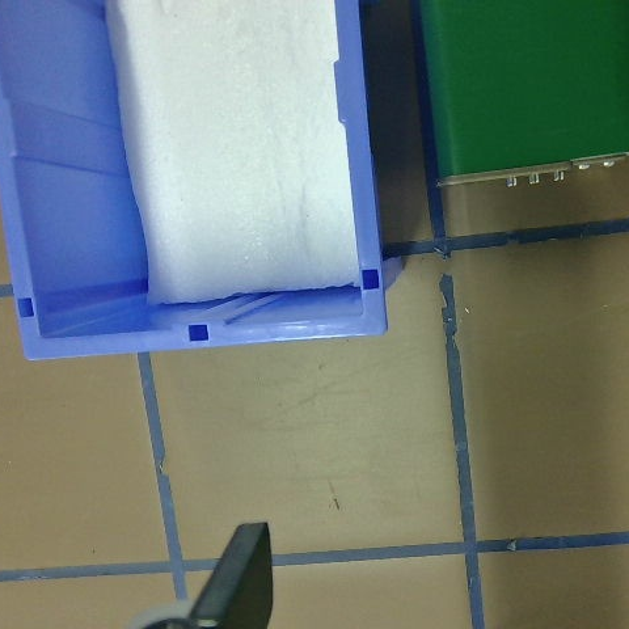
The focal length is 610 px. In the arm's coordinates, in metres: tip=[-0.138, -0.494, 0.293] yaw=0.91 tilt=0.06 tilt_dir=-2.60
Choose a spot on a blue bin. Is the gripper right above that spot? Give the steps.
Blue bin: pixel (59, 195)
Spot straight below the gripper: (446, 355)
Offset right in the image ≈ -0.224 m
Offset up in the image ≈ 0.115 m
Image right, in the arm's axes = (cos(yaw), sin(yaw)) = (cos(0.91), sin(0.91)) = (0.614, 0.790)
Image up, in the arm's axes = (-sin(yaw), cos(yaw)) = (-0.790, 0.614)
Move = offset right * image right + offset up * image up = -0.224 * (0.614, 0.790) + 0.115 * (-0.790, 0.614) = (-0.228, -0.106) m
Goal = tip + move = (-0.138, -0.494) + (-0.228, -0.106) = (-0.366, -0.600) m
Length of the move = sqrt((-0.228)^2 + (-0.106)^2) = 0.251 m
Lined up (within 0.02 m)? 0.251 >= 0.02, so no
